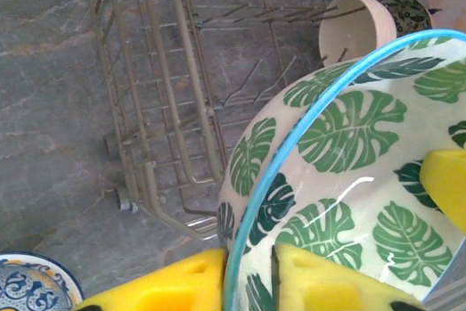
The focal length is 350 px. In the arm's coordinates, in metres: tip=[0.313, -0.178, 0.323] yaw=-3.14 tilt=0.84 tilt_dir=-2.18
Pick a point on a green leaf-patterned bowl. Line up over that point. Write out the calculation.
Green leaf-patterned bowl: pixel (346, 200)
Spot straight below the gripper: (92, 224)
Gap right in the image ~ 0.068 m
Gap up in the image ~ 0.018 m
Image right, in the arm's axes = (cos(yaw), sin(yaw)) = (cos(-3.14), sin(-3.14)) = (-1.000, -0.002)
Image up, in the arm's axes = (-sin(yaw), cos(yaw)) = (0.002, -1.000)
Move = gap right * image right + gap up * image up = 0.068 * (-1.000, -0.002) + 0.018 * (0.002, -1.000) = (-0.068, -0.018) m
Target = tip + move = (0.313, -0.178) + (-0.068, -0.018) = (0.245, -0.196) m
Length of the move = sqrt((-0.068)**2 + (-0.018)**2) = 0.070 m
Lined up to begin with (within 0.02 m)? 0.070 >= 0.02, so no
